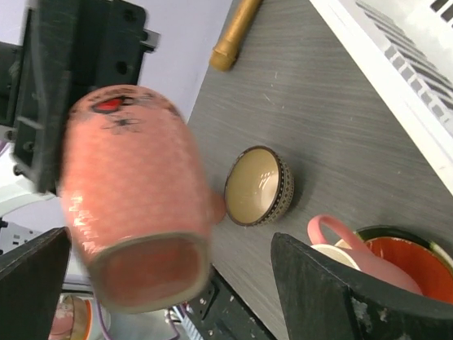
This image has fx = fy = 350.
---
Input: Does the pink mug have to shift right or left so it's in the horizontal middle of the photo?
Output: left
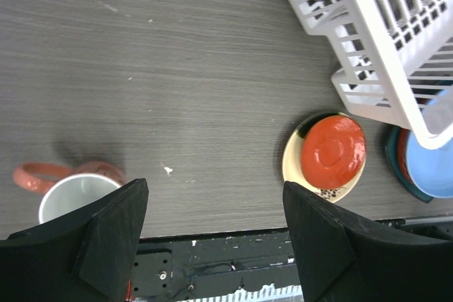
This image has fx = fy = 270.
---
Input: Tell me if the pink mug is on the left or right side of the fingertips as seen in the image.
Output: left
